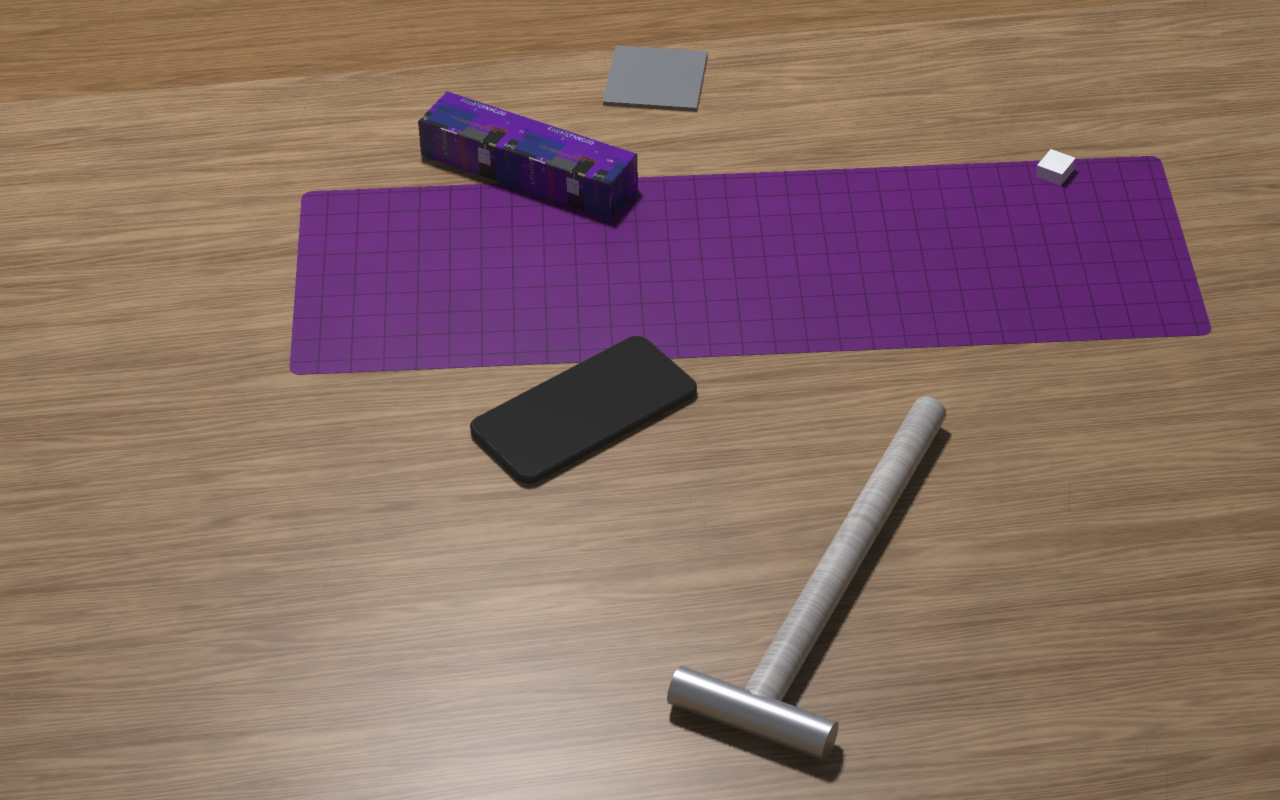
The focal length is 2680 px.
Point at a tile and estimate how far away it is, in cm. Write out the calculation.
Pixel: (655, 78)
Opposite edges: (609, 75), (701, 81)
Apparent span = sqrt((701 - 609)**2 + (81 - 75)**2) = 92 px
Physical span ~ 7.8 cm
Depth = focal length * physical span / apparent span = 2680 * 7.8 / 92 = 227.2 cm
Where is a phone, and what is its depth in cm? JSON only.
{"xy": [582, 409], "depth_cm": 195.0}
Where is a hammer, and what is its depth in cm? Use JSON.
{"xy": [813, 609], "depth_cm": 178.5}
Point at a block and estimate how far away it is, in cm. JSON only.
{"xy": [1055, 167], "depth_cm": 213.6}
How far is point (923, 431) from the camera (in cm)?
190.7
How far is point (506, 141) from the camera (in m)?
2.131
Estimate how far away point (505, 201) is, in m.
2.135
